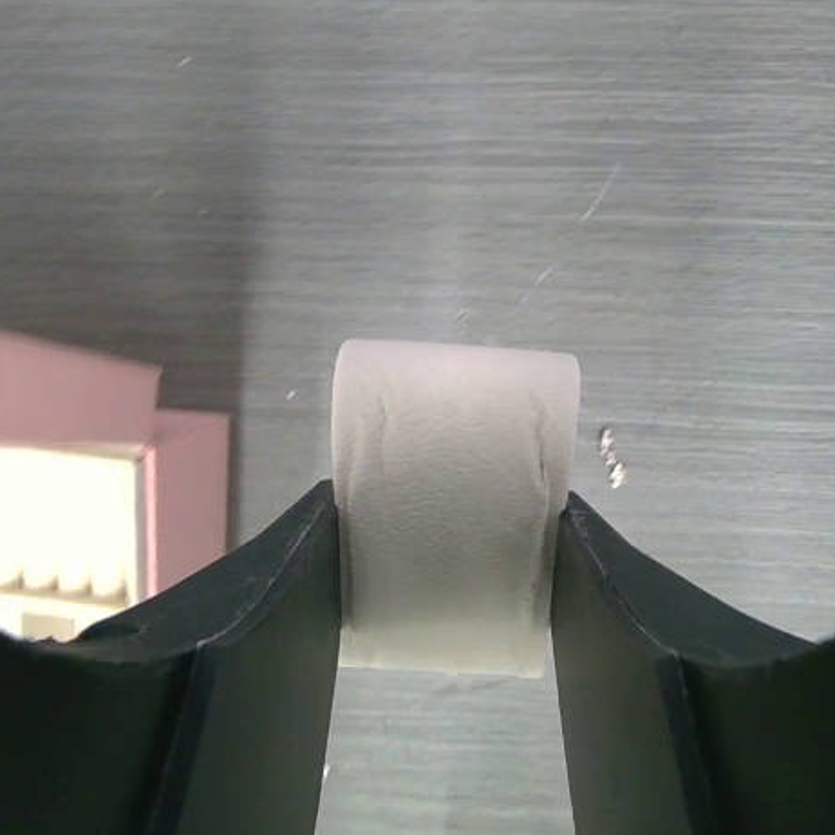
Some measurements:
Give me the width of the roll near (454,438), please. Approx. 3.9 cm
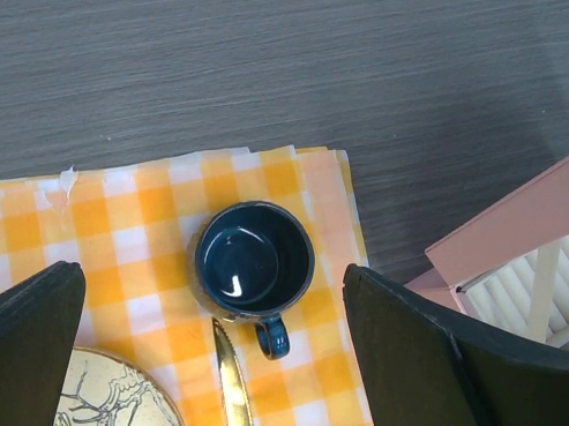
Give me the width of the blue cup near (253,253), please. Approx. 7.4 cm
